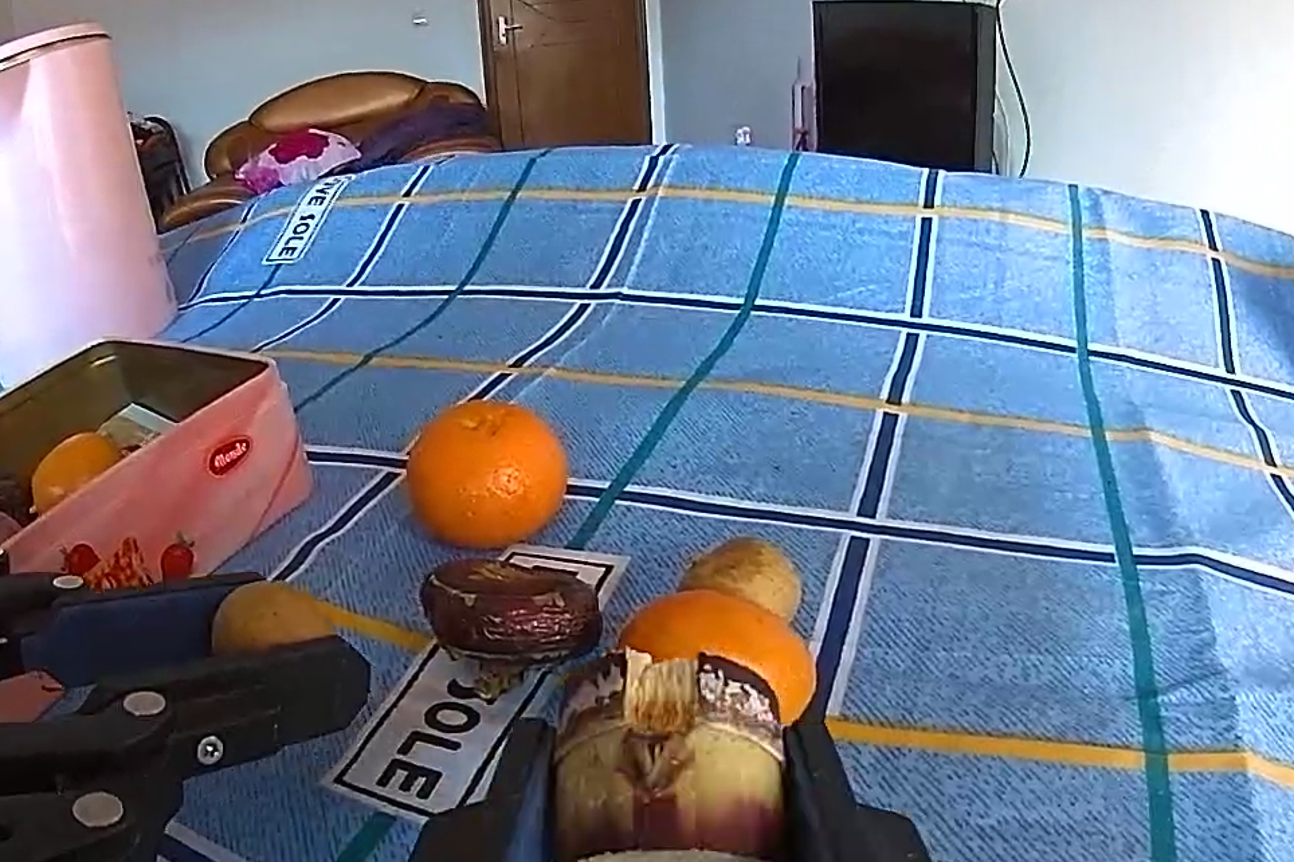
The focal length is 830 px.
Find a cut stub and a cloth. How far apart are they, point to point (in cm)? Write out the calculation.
Cut stub: at (670, 795), depth ~ 9.5 cm
Cloth: at (1133, 620), depth ~ 18.8 cm
Gap across the image ~ 12.1 cm
Depth gap = 18.8 - 9.5 = 9.3 cm
Total distance = sqrt(gap across the image**2 + depth gap**2) = sqrt(12.1**2 + 9.3**2) = 15.3 cm
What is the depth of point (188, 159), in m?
3.443
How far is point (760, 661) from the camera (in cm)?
15.8
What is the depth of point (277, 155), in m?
3.039
